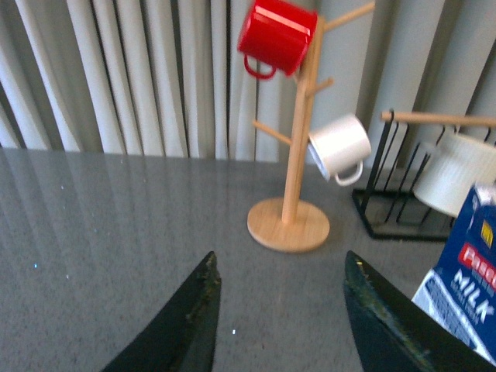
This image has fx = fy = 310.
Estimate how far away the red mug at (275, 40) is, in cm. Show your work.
Physical size ≈ 6.9 cm
Edge pixels: (243, 28), (306, 52)
Size in the image = √((306 − 243)² + (52 − 28)²) = 67 px
Distance from the camera = focal length × physical size / size in the image = 310 × 6.9 / 67 = 31.9 cm
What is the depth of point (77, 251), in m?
0.415
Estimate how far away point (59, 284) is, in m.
0.365
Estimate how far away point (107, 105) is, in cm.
62.2
